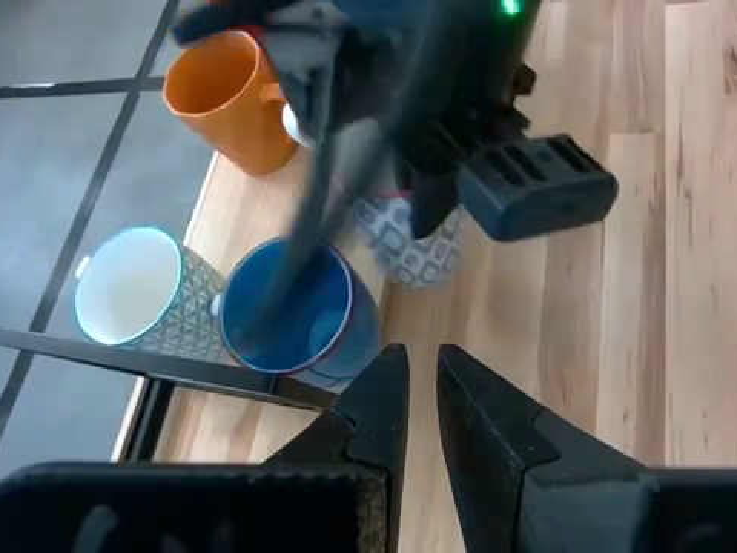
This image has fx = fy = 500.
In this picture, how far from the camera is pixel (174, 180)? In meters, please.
1.76
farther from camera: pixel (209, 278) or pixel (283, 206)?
pixel (283, 206)
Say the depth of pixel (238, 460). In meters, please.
0.42
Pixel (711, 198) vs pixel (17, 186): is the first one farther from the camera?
no
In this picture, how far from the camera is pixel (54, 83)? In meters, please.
2.21
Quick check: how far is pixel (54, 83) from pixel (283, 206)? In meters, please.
2.34
